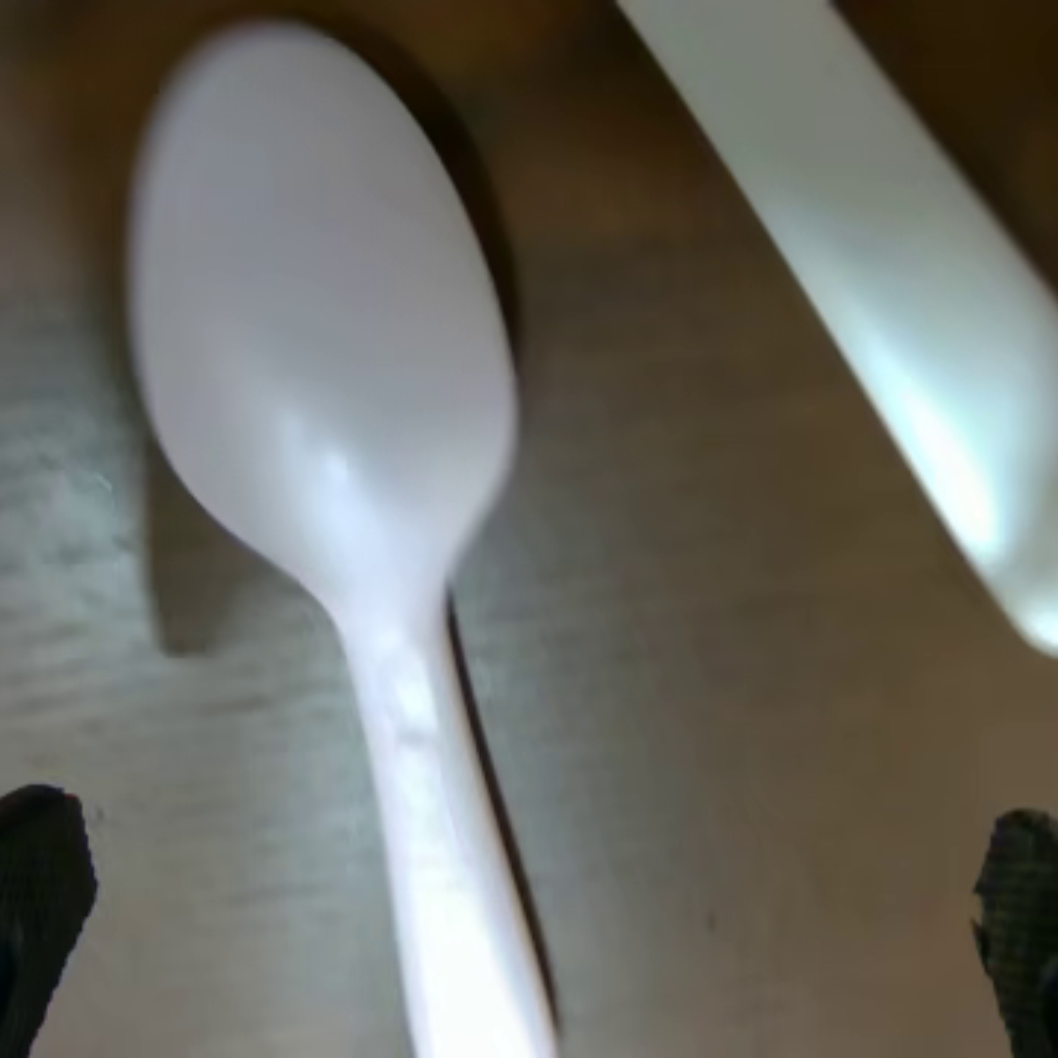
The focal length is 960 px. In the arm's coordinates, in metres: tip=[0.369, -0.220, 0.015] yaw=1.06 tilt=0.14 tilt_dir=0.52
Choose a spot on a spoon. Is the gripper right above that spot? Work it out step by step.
Spoon: at (315, 318)
Spot straight below the gripper: (499, 700)
Error right in the picture ≈ -0.017 m
Error up in the picture ≈ 0.051 m
Picture right, in the arm's axes = (cos(yaw), sin(yaw)) = (cos(1.06), sin(1.06)) = (0.489, 0.872)
Picture up, in the arm's axes = (-sin(yaw), cos(yaw)) = (-0.872, 0.489)
Move = error right × picture right + error up × picture up = -0.017 × (0.489, 0.872) + 0.051 × (-0.872, 0.489) = (-0.053, 0.010) m
Target = tip + move = (0.369, -0.220) + (-0.053, 0.010) = (0.316, -0.210) m
Length of the move = √((-0.053)² + 0.010²) = 0.054 m
Lined up (within 0.02 m)? 0.054 ≥ 0.02, so no
